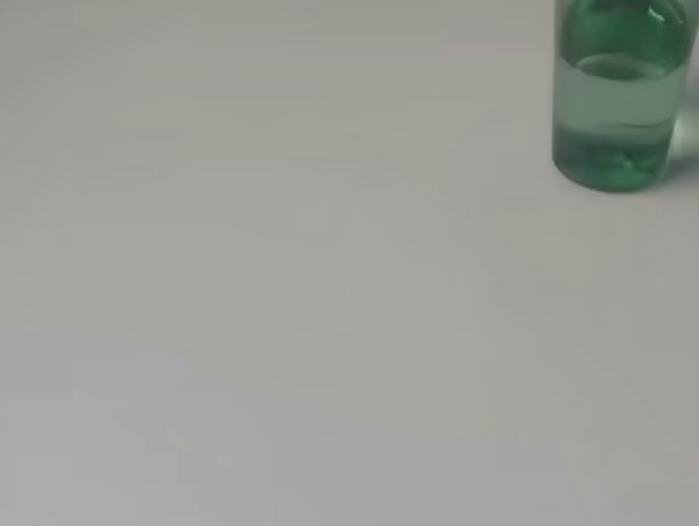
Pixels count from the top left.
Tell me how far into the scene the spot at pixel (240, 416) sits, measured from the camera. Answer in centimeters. 43.8
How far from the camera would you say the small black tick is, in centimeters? Small black tick not visible
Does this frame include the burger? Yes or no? No
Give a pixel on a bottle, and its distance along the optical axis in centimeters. (631, 35), 46.2 cm
